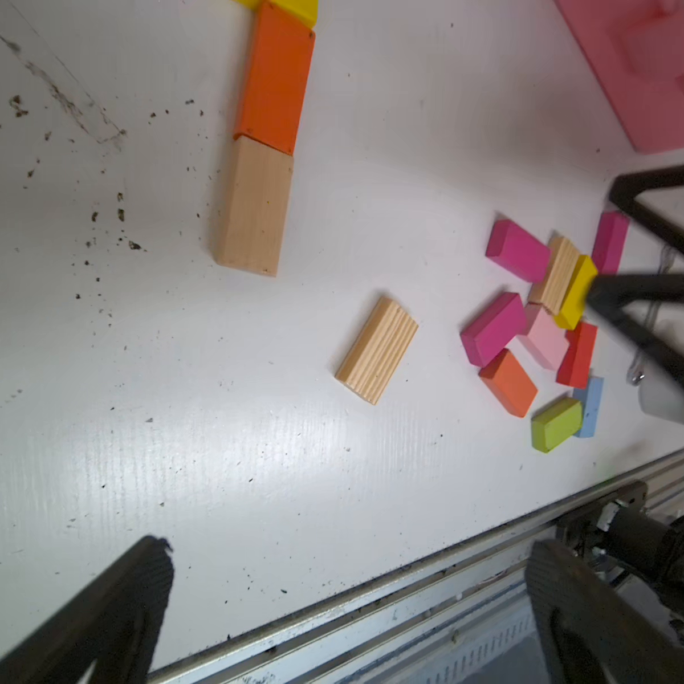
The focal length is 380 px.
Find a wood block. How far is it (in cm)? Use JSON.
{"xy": [370, 364], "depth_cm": 24.4}
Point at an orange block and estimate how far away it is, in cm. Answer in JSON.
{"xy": [279, 62], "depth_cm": 18.9}
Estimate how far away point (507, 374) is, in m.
0.31
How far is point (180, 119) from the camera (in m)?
0.18
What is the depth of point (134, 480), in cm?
19.3
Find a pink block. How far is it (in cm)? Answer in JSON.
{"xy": [499, 324], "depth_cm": 29.9}
